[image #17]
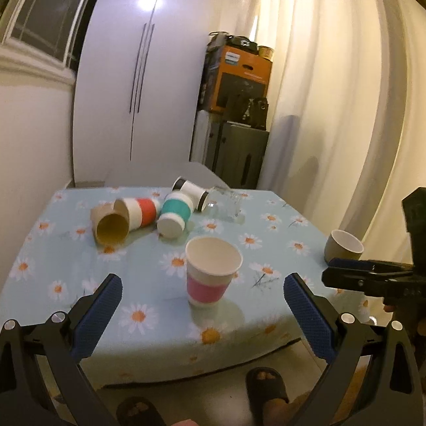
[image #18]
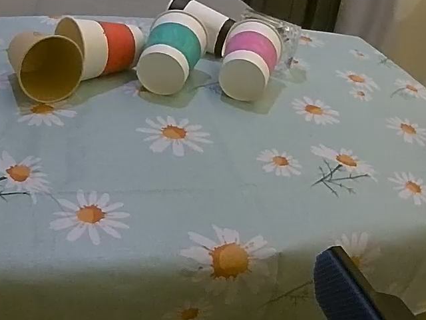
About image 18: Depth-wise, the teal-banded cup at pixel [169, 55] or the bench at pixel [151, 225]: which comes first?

the bench

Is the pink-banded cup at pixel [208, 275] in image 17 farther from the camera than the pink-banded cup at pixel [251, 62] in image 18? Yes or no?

no

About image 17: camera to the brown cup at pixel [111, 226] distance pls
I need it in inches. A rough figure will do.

15 in

